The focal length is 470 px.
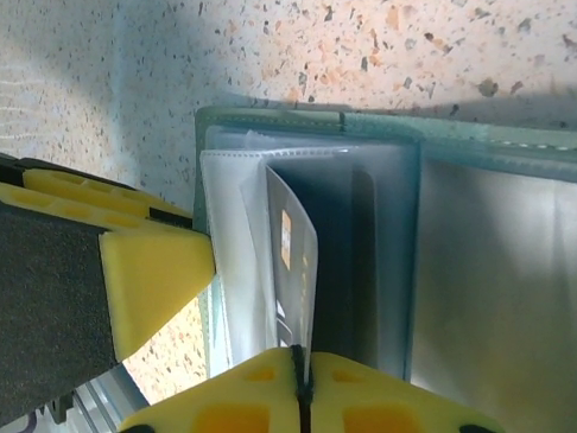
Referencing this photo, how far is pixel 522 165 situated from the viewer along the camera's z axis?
8.5 centimetres

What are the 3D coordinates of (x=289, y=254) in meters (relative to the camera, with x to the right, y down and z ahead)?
(0.000, 0.009, 0.108)

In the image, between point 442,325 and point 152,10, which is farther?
point 152,10

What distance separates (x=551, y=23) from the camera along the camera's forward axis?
0.077 metres

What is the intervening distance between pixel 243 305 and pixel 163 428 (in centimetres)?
7.4

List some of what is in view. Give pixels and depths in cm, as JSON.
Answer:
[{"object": "card holder", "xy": [534, 258], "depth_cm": 8.6}, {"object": "dark credit card", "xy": [299, 258], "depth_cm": 10.1}]

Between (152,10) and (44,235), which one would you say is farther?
(152,10)

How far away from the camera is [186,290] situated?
0.138m

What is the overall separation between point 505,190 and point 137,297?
0.092m

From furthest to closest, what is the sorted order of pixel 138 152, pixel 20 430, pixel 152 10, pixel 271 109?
pixel 20 430
pixel 138 152
pixel 152 10
pixel 271 109

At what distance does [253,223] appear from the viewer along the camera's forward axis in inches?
4.97

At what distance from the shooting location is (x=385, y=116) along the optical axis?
10.6cm

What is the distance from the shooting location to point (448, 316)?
0.101 metres

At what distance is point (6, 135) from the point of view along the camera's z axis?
38.1 centimetres

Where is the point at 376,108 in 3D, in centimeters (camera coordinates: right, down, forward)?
(2.1, -2.5, 10.7)

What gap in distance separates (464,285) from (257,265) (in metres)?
0.056

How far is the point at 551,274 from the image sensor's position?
0.084 metres

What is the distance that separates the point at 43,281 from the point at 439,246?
0.093 meters
